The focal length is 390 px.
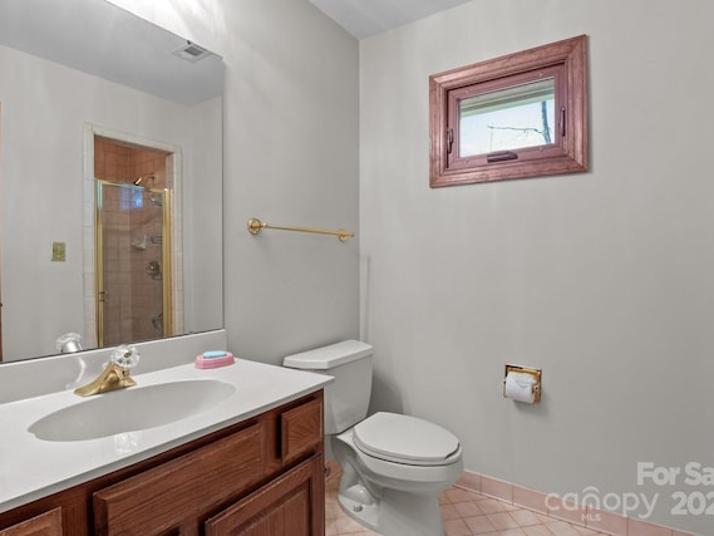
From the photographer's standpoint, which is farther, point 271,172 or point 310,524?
point 271,172

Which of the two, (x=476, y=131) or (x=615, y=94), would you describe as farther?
(x=476, y=131)

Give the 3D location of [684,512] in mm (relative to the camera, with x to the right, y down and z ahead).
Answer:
(1261, 942, 1476)

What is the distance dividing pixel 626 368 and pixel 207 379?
5.19ft

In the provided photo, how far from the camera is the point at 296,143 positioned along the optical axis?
6.03 feet

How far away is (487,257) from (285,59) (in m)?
1.30

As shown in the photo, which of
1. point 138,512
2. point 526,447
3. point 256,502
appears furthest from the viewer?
point 526,447

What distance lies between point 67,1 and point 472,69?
158 centimetres

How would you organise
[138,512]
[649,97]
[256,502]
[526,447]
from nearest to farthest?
[138,512], [256,502], [649,97], [526,447]

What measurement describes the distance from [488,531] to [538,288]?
3.44 feet

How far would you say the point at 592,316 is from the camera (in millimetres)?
1616

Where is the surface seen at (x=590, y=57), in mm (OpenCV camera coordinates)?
(972, -877, 1605)

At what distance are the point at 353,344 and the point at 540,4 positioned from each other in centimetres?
177

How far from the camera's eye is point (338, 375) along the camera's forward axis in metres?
1.73

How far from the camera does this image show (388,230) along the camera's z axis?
2.15 meters

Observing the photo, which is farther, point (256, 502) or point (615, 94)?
point (615, 94)

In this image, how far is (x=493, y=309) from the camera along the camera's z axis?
184 cm

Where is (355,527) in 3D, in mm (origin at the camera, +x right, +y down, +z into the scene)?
(-4, 1084, 1630)

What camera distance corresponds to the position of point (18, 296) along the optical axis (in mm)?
1033

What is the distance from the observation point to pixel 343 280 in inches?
83.6

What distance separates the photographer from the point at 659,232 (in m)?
1.49

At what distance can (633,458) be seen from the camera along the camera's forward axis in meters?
1.55

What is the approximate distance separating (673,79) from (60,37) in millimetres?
2056
